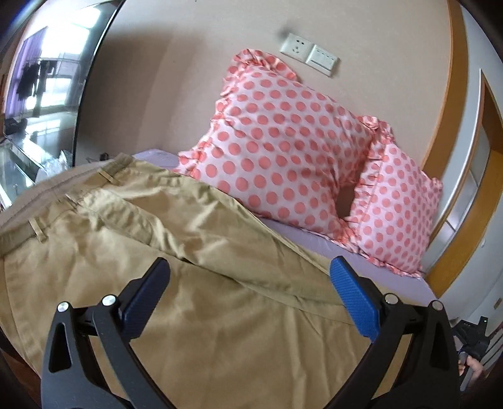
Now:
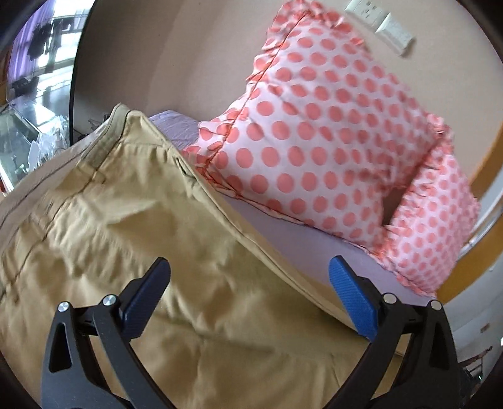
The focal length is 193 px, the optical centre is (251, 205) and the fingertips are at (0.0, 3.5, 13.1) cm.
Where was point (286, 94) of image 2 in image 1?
[237, 125]
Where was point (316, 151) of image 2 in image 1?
[262, 160]
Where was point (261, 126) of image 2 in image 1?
[221, 148]
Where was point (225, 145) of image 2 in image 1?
[198, 164]
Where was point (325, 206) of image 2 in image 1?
[276, 201]
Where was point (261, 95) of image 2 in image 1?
[220, 128]
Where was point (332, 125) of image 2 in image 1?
[272, 140]
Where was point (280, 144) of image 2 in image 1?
[235, 158]
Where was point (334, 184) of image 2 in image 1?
[280, 183]
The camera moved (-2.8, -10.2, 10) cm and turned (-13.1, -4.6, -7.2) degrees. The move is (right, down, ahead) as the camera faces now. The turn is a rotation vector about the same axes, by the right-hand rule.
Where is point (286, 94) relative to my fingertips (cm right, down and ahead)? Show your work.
Same point in image 1: (237, 125)
Lens distortion: too large to triangulate
Depth ≈ 27.8 cm
Right of the camera ≈ 5.8 cm
Down from the camera ≈ -18.3 cm
Offset = (right, down, depth) − fingertips = (5.8, -18.3, 27.8) − (0.0, 3.5, 13.1) = (5.8, -21.8, 14.7) cm
Between the fingers? no
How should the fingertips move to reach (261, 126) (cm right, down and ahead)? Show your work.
Same point in image 1: (221, 148)
Lens distortion: small
Without the rotation = (221, 148) rotated by (13.1, 4.6, 7.2) degrees = (245, 94)
Shift in y = 94 − 126 = -32 px
Pixels from centre = 94 − 205 = -111 px
Depth = (focal length × move down − pixels from centre × move ahead) / shift = (193 × (-10.2) − (-111) × 10) / (-32) = (-1968.6 − (-1110)) / (-32) = -858.6 / (-32) = 26.8 cm
Right of the camera ≈ 1.5 cm
Down from the camera ≈ -11.8 cm
Offset = (right, down, depth) − fingertips = (1.5, -11.8, 26.8) − (0.0, 3.5, 13.1) = (1.5, -15.3, 13.7) cm
Between the fingers? no
